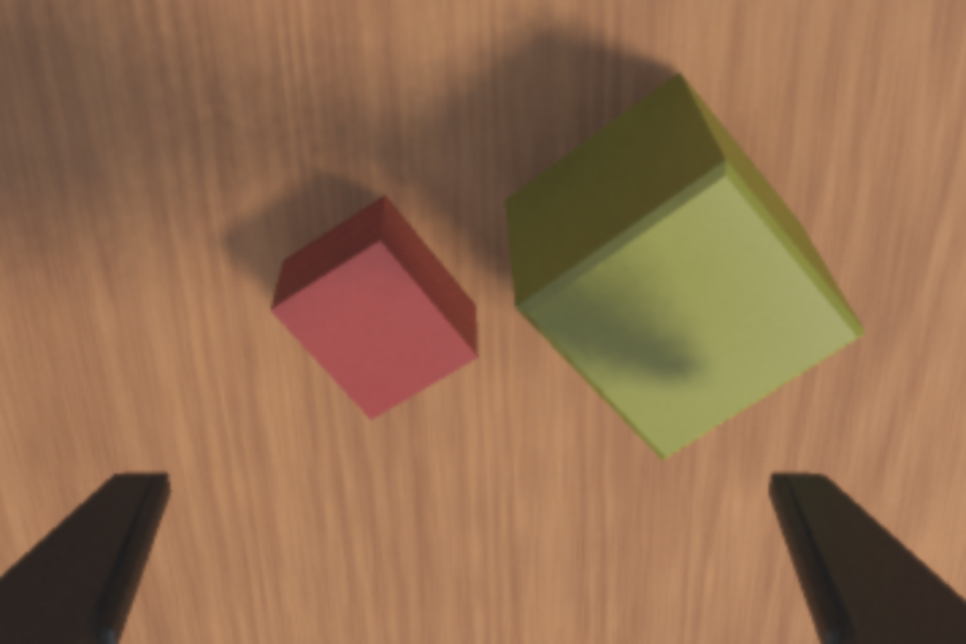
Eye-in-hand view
Using the gripper's own axes, the move from the fingertips to the block at (377, 309) is 2 cm left, 0 cm up and 4 cm forward.
Lining up the fingers on the block at (672, 271) means moving them 3 cm right and 2 cm up.
Seen from the wrist camera, the spot at pixel (610, 177) is offset from the fingertips by 2 cm right.
The camera's distance to the block at (672, 271) comes out to 17 cm.
For the jaws to reach the spot at pixel (428, 144), they need to travel 1 cm left, 3 cm up and 6 cm forward.
